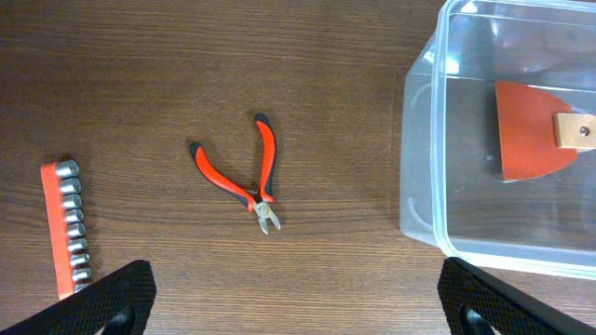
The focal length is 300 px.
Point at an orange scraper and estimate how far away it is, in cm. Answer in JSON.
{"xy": [526, 130], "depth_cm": 29.7}
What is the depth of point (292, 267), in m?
0.272
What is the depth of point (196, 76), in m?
0.300
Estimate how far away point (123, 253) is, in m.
0.270
